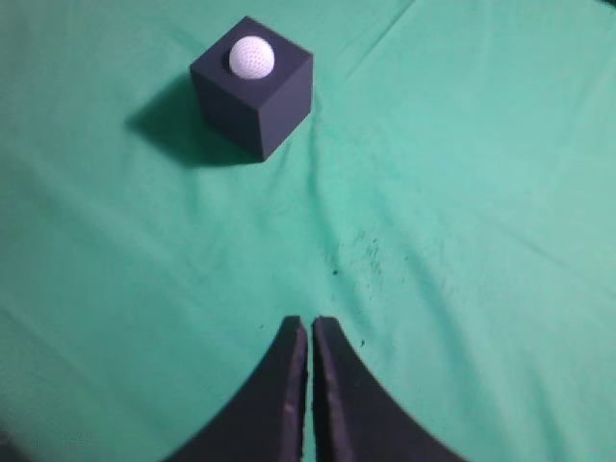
Query: please estimate depth for the surface at (459, 92)
Report lengths in centimeters. Leave out the unit.
Result: 52
Query: how far is it the surface at (583, 76) to the ball at (251, 58)
Report lengths in centimeters. Leave out the unit.
Result: 38
Query: Could you estimate how far the surface at (589, 174) is from the camera, in centimeters? Leave out the unit.
Result: 47
Query: Which is the more distant of the surface at (254, 380) and the surface at (451, 343)?
Result: surface at (451, 343)
Query: Work out how far the surface at (583, 76) is from the camera's viewpoint. Report lengths in centimeters. Leave out the unit.
Result: 53
Query: the depth at the ball at (251, 58), in centimeters? Leave out the unit.
Result: 41
